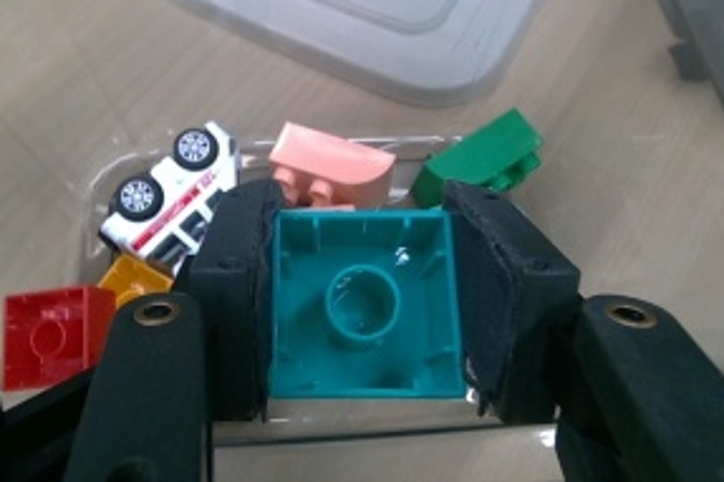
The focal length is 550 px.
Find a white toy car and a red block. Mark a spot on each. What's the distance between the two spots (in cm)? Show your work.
White toy car: at (165, 200), depth ≈ 20.3 cm
Red block: at (59, 319), depth ≈ 18.3 cm
Gap across the image ≈ 5.0 cm
Depth gap = 20.3 - 18.3 = 2.0 cm
Distance = √(gap across the image² + depth gap²) = √(5.0² + 2.0²) = 5.4 cm
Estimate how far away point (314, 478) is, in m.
0.20
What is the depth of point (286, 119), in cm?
27.1
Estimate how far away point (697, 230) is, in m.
0.24
